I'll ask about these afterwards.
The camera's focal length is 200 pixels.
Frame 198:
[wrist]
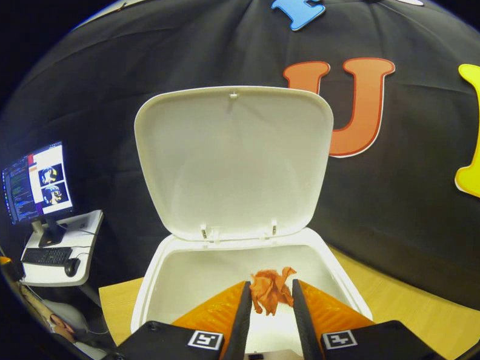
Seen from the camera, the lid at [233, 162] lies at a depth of 0.193m.
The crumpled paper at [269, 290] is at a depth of 0.126m.
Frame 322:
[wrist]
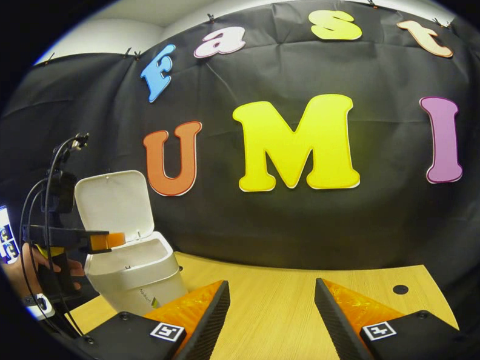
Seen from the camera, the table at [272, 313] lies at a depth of 0.404m.
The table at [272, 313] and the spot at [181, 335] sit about 0.491m from each other.
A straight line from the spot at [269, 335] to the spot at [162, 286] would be 0.295m long.
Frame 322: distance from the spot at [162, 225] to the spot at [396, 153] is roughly 0.922m
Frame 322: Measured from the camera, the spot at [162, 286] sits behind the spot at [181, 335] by 0.237m.
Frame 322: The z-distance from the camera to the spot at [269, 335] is 0.324m.
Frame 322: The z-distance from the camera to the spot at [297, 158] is 0.519m.
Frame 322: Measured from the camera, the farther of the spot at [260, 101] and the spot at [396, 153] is the spot at [260, 101].
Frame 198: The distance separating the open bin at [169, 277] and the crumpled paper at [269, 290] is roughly 0.154m.
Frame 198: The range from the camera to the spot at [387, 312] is 0.247m.
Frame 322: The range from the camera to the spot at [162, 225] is 0.794m.
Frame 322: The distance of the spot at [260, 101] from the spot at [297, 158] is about 0.236m.
